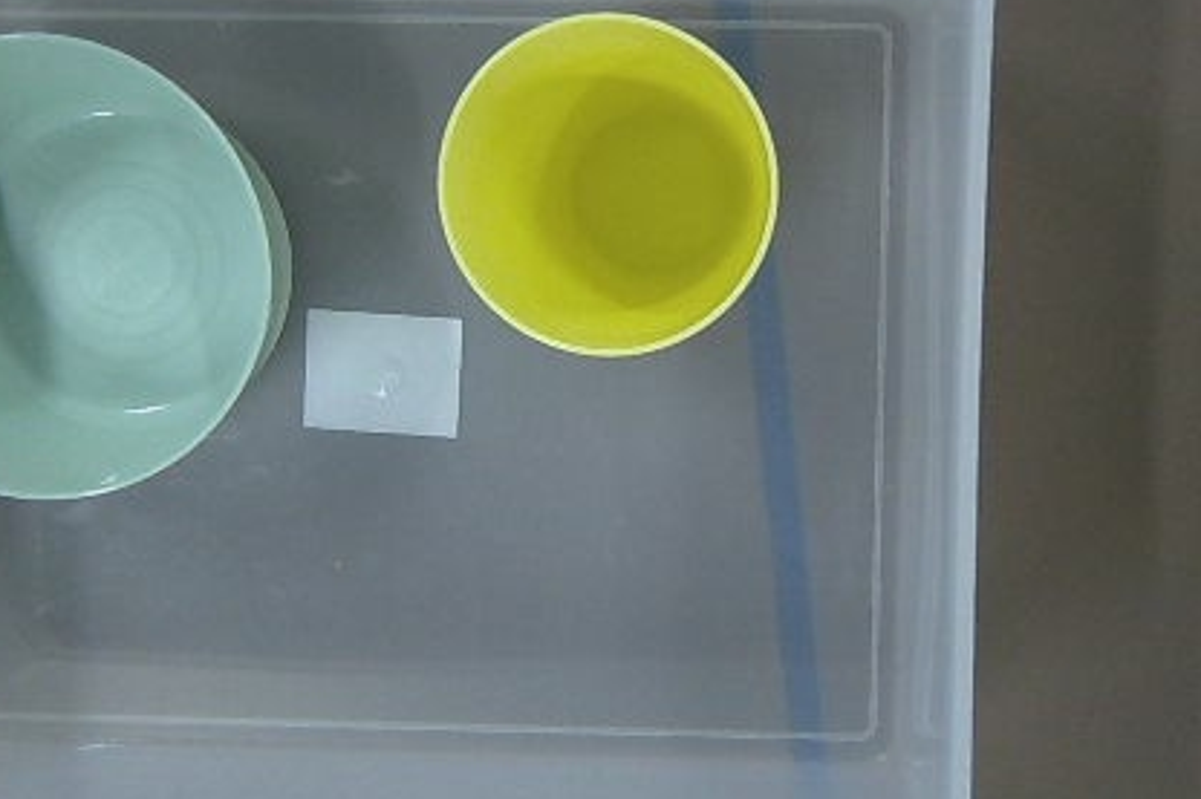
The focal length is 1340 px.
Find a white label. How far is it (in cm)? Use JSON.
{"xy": [385, 370], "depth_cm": 39.2}
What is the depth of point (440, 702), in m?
0.399
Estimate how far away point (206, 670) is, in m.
0.400
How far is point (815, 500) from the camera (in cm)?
39.4
